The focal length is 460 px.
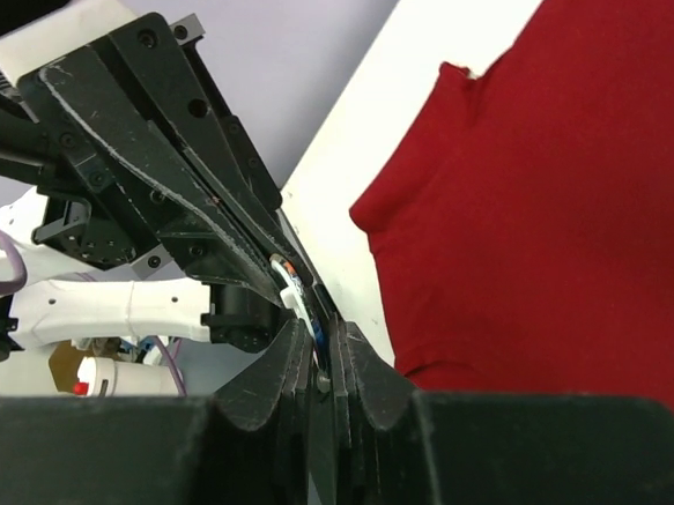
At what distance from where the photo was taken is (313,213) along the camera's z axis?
0.653 meters

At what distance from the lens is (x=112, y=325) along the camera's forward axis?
46.4 centimetres

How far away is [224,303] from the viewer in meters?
0.491

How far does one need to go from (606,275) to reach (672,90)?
14.5cm

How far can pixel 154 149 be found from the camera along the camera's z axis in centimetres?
16.6

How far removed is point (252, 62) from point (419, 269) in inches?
15.49

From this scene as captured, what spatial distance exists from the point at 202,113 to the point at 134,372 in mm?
706

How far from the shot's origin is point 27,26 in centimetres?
16.6

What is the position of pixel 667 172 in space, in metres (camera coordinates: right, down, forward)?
(0.236, -0.057, 0.328)

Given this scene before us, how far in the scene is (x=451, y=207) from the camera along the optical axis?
46.5 cm

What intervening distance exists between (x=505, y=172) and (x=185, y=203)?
1.130ft

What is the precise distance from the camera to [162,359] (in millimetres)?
898

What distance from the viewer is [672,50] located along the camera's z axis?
34.4cm

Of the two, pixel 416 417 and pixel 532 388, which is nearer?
pixel 416 417

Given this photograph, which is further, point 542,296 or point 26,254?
point 542,296

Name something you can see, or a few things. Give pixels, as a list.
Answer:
- brooch (318, 339)

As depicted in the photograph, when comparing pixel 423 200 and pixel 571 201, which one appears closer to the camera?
pixel 571 201

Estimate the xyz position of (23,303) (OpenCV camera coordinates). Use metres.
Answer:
(-0.309, 0.050, 0.437)
